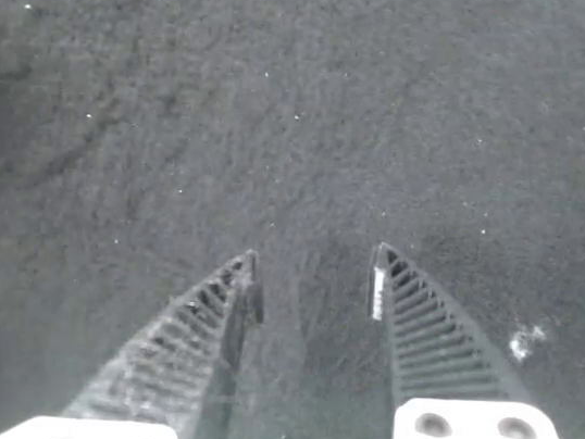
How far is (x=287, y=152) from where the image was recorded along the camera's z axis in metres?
0.159

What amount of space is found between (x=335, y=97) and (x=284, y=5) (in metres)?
0.037

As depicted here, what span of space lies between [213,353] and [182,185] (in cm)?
7.5

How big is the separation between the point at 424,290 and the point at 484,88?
0.274ft

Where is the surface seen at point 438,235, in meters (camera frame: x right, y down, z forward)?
(0.045, 0.005, 0.153)

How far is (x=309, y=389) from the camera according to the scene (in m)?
0.147

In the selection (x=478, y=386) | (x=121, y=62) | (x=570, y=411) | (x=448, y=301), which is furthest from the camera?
(x=121, y=62)

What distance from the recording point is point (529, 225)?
0.499ft

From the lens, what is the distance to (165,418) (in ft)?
0.268

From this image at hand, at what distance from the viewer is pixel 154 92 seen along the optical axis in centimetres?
16.3

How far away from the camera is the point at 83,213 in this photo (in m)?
0.158

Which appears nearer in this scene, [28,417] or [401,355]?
[401,355]

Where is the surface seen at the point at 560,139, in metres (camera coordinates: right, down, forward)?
(0.086, -0.026, 0.156)

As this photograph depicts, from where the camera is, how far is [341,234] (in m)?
0.154

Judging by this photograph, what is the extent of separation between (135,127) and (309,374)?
0.095 metres

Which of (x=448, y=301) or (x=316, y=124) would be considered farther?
(x=316, y=124)

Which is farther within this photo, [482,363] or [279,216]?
[279,216]

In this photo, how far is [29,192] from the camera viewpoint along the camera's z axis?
6.29 inches

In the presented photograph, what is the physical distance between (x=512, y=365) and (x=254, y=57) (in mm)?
126

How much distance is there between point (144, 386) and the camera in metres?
0.088

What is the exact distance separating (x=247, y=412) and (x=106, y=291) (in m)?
0.056

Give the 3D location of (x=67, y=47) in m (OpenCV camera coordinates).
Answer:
(-0.075, -0.058, 0.166)

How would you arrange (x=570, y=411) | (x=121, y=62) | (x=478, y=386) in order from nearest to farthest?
(x=478, y=386) < (x=570, y=411) < (x=121, y=62)
